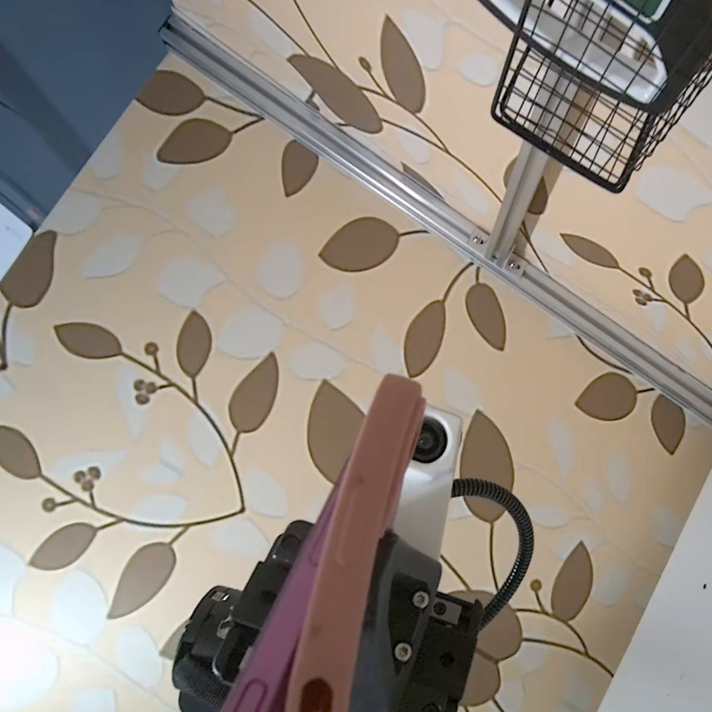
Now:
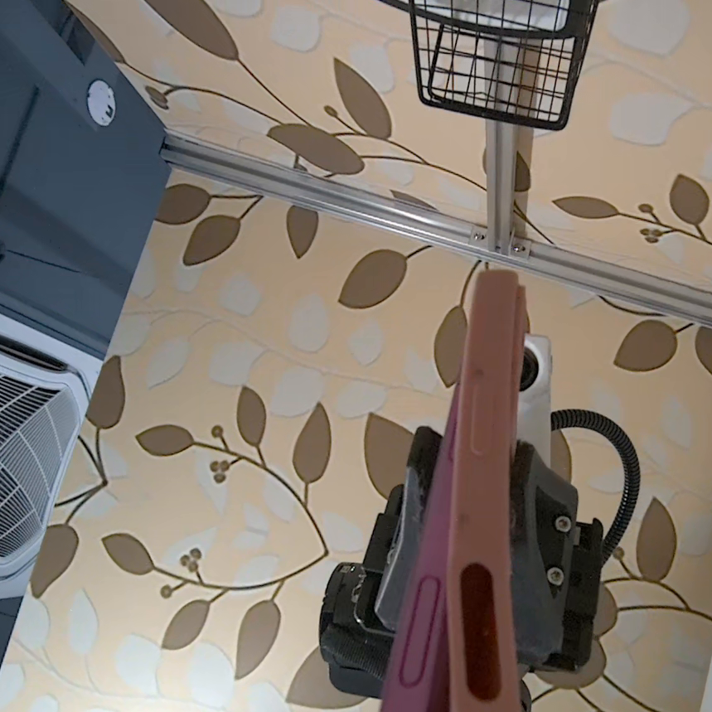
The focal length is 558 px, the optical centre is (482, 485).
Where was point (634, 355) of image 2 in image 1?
[595, 401]
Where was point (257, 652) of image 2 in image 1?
[139, 595]
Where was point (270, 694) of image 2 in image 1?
[144, 642]
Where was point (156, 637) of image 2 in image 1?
[24, 551]
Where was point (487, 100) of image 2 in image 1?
[555, 139]
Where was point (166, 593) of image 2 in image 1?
[48, 506]
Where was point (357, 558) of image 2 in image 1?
[275, 524]
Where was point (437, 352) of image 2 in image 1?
[408, 340]
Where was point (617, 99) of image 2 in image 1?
[652, 166]
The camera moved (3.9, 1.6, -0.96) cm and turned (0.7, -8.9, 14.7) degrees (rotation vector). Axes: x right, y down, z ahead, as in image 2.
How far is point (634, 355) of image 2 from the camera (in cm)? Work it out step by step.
In image 1: (595, 401)
Lens distortion: small, but non-square pixels can throw off triangulation
Depth ≈ 80.7 cm
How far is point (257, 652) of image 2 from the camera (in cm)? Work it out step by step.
In image 1: (139, 595)
Lens distortion: small, but non-square pixels can throw off triangulation
Depth ≈ 79.0 cm
